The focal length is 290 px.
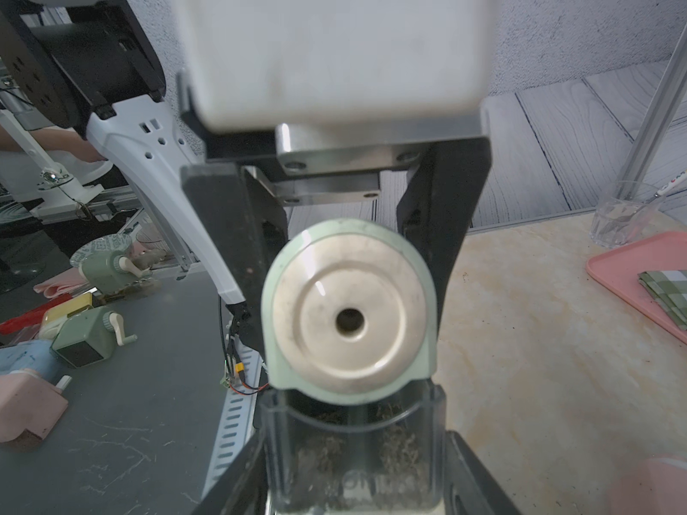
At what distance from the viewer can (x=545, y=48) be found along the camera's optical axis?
499 mm

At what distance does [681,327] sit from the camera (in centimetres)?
35.0

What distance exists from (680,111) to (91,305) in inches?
44.80

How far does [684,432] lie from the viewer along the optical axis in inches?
10.81

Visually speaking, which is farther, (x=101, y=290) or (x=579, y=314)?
(x=101, y=290)

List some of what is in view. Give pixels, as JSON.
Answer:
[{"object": "clear tray", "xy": [353, 455]}]

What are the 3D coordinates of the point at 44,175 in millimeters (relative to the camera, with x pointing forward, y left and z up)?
(906, 870, 221)

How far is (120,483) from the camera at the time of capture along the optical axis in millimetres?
338

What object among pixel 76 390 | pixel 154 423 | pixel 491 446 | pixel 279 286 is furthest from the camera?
pixel 76 390

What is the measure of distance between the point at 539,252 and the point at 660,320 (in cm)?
18.2

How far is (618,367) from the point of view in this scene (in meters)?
0.335

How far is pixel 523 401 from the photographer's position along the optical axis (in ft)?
1.066

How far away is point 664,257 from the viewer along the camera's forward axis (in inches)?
17.54

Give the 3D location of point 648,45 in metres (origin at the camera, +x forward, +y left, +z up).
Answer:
(0.498, -0.536, 0.346)

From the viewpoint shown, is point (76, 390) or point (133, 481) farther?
point (76, 390)

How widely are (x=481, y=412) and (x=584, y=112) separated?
1.900 ft

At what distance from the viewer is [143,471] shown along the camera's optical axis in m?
0.345

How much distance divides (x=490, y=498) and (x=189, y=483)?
386 millimetres
